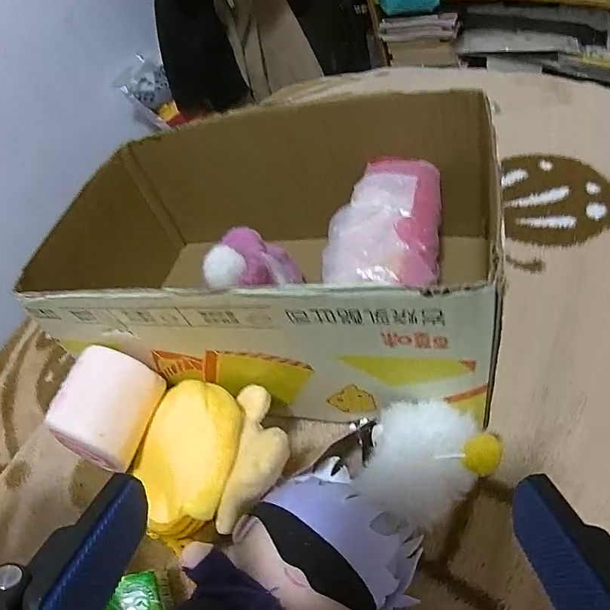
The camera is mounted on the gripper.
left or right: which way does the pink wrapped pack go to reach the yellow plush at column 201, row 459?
Left.
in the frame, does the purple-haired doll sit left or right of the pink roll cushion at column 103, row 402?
Right.
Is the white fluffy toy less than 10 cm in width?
Yes.
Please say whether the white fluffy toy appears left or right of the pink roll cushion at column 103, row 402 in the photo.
Right.
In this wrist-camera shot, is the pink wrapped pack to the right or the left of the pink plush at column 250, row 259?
Right.
